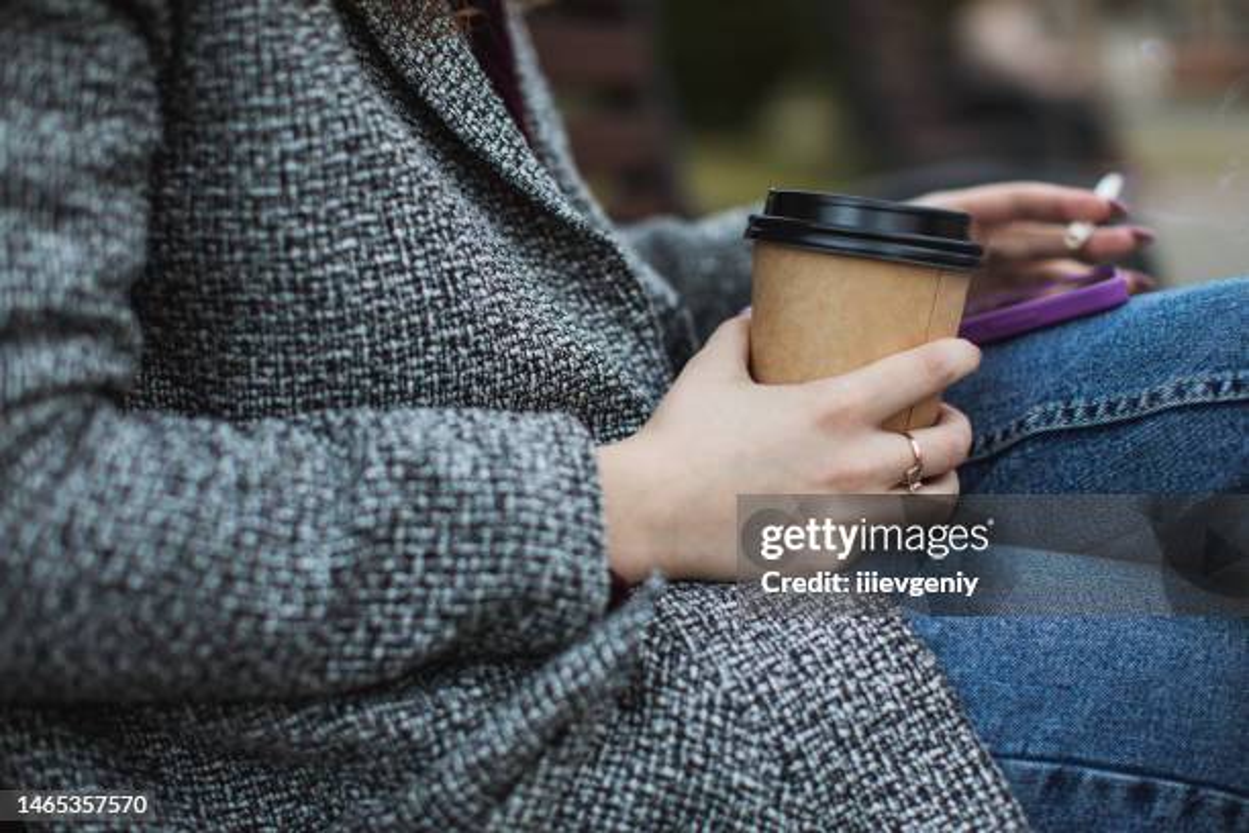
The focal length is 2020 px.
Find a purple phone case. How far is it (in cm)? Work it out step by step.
Position in the image: (1045, 311)
Edges: (960, 333), (1127, 288)
Size in pixels = sqrt((1127 - 960)**2 + (333 - 288)**2) = 173 px
Actual size ~ 7.6 cm
Distance = focal length * actual size / size in pixels = 2020 * 7.6 / 173 = 88.7 cm
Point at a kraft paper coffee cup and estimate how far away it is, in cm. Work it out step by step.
Position in the image: (854, 286)
Edges: (752, 305), (980, 262)
Size in pixels = sqrt((980 - 752)**2 + (305 - 262)**2) = 232 px
Actual size ~ 8.6 cm
Distance = focal length * actual size / size in pixels = 2020 * 8.6 / 232 = 74.9 cm
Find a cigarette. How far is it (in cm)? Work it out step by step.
Position in the image: (1088, 227)
Edges: (1068, 248), (1119, 174)
Size in pixels = sqrt((1119 - 1068)**2 + (248 - 174)**2) = 90 px
Actual size ~ 4.3 cm
Distance = focal length * actual size / size in pixels = 2020 * 4.3 / 90 = 96.5 cm
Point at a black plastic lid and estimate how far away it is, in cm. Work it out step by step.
Position in the image: (868, 229)
Edges: (752, 215), (982, 250)
Size in pixels = sqrt((982 - 752)**2 + (250 - 215)**2) = 233 px
Actual size ~ 8.5 cm
Distance = focal length * actual size / size in pixels = 2020 * 8.5 / 233 = 73.7 cm
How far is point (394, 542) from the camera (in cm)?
68.1
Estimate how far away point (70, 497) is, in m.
0.656
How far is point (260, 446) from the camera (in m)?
0.696
